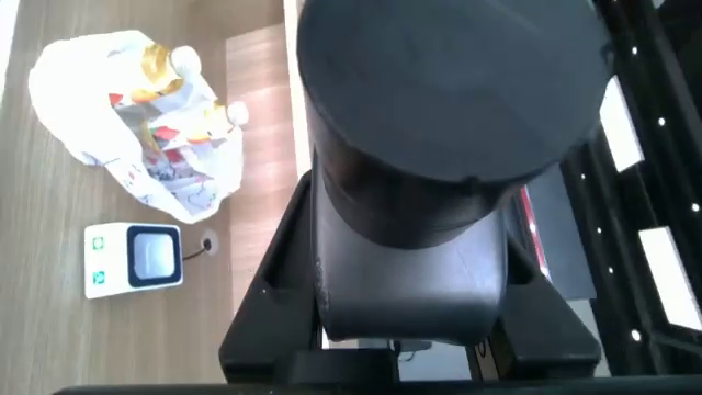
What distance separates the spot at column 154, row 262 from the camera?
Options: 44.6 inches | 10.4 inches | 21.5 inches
21.5 inches
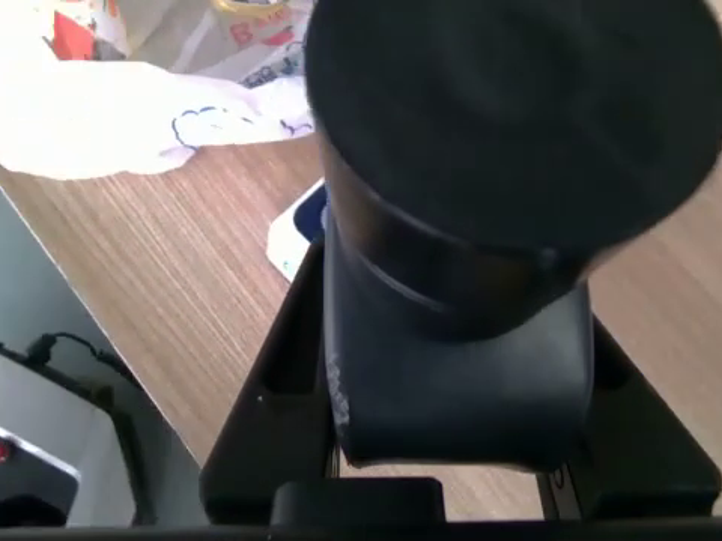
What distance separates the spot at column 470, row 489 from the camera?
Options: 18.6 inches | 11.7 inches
11.7 inches
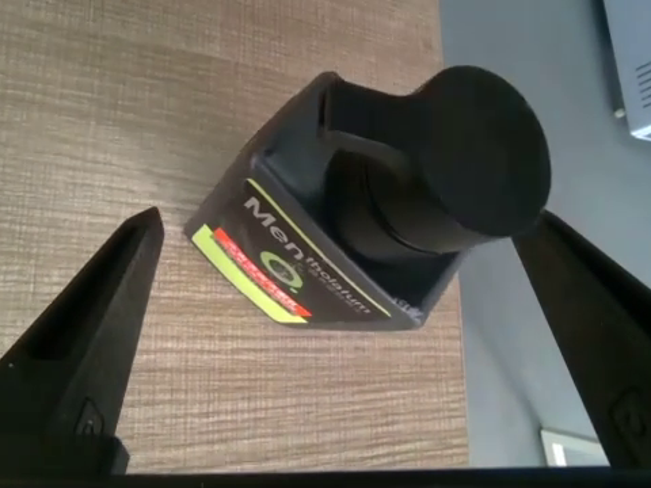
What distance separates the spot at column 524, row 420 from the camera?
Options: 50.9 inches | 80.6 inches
50.9 inches
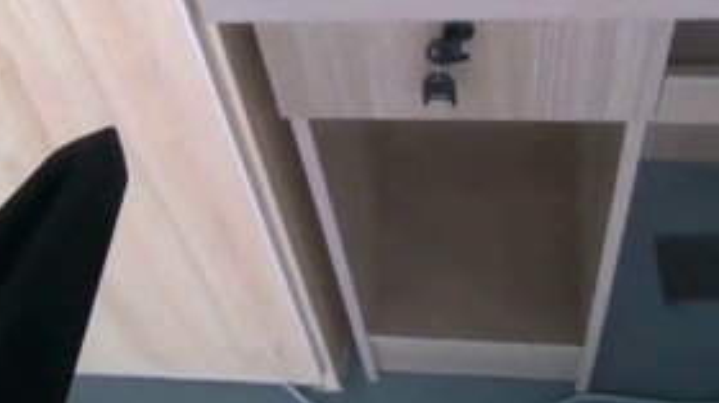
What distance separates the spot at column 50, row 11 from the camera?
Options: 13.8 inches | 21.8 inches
21.8 inches
